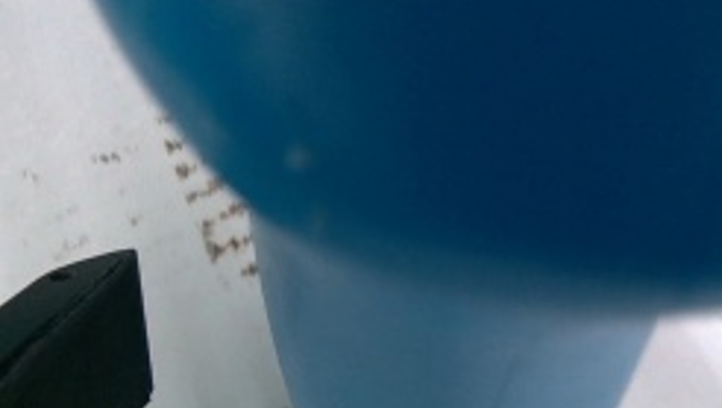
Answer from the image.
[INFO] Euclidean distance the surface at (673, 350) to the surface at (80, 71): 8.3 inches
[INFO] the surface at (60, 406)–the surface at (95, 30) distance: 7.9 inches
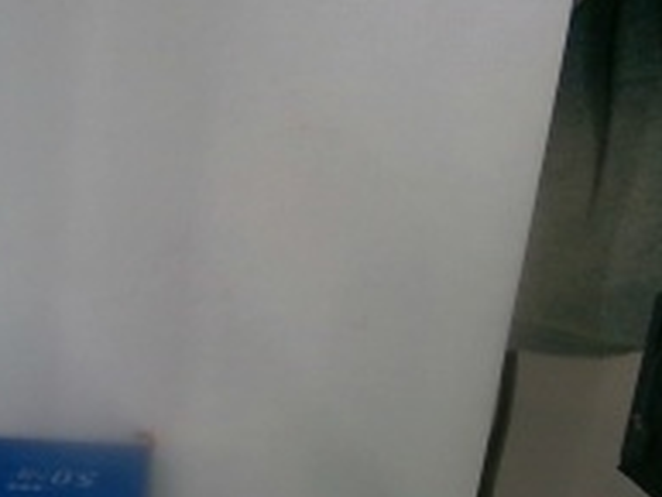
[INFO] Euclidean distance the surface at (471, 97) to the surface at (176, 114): 4.2 inches
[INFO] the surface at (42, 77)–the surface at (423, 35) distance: 5.4 inches
